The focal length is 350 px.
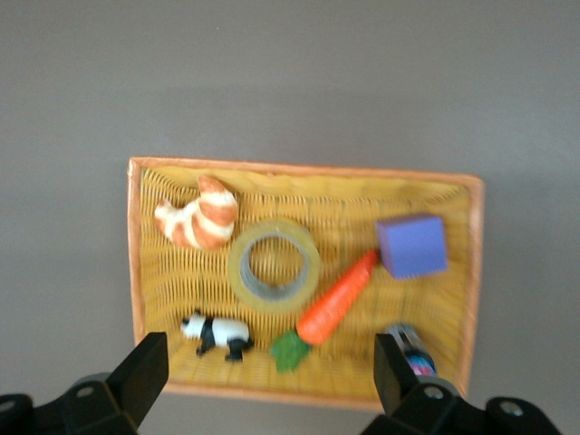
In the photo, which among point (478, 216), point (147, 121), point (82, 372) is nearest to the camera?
point (478, 216)

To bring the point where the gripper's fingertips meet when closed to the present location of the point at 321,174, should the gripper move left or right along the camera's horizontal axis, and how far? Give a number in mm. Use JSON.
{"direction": "right", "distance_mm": 42}

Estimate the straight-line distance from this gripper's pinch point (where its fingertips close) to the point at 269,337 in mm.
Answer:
331

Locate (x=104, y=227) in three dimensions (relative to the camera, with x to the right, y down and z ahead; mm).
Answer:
(-255, 8, 473)

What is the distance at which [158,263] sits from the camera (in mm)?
447

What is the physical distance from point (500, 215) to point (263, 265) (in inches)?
12.31

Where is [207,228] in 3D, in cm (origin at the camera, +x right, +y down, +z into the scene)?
(-10.0, 0.9, 41.3)

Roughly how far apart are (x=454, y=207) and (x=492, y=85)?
0.16m

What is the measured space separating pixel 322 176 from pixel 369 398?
274mm

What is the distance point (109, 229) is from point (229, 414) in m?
0.31

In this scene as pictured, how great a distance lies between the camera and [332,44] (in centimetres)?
42.9

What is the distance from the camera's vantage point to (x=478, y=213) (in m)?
0.38

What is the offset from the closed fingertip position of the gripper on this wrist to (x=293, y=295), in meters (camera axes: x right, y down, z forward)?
(0.011, 0.027, 0.258)

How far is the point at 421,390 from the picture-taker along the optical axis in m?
0.11

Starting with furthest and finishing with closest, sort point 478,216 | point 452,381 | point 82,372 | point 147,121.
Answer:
point 82,372 → point 147,121 → point 452,381 → point 478,216

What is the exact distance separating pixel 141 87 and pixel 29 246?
0.27m

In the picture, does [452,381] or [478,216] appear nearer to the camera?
[478,216]

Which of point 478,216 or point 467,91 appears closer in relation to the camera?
point 478,216

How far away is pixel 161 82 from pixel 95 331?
353mm

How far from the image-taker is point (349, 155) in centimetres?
44.5

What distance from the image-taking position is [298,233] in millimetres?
410

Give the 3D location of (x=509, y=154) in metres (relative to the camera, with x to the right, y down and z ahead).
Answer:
(0.271, -0.083, 0.435)

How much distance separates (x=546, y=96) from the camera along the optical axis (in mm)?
424

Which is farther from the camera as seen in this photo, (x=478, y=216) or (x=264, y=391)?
(x=264, y=391)

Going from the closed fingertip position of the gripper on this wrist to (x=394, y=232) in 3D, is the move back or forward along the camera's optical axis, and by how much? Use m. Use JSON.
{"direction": "forward", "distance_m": 0.223}

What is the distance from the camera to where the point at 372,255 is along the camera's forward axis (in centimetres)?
43.7

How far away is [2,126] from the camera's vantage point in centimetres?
46.2
